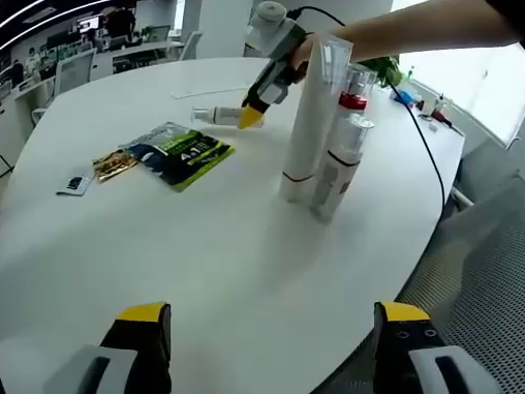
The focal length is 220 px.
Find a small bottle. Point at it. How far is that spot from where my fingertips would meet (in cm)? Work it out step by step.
Where the fingertips would meet: pixel (269, 290), depth ≈ 12.4 cm
Small bottle: pixel (339, 163), depth ≈ 19.6 cm
Forward = object depth − fingertip depth = 19.6 − 12.4 = 7.2 cm
Right of the fingertips ≈ 6.4 cm
Down from the fingertips ≈ -9.0 cm
Distance = √(forward² + right² + down²) = √(7.2² + 6.4² + (-9.0)²) = 13.2 cm
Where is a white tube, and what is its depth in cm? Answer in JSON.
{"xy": [330, 55], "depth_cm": 14.8}
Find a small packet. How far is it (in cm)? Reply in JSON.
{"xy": [115, 163], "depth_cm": 25.9}
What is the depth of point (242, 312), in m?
0.165
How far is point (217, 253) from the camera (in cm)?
20.0
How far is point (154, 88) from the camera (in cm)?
50.9
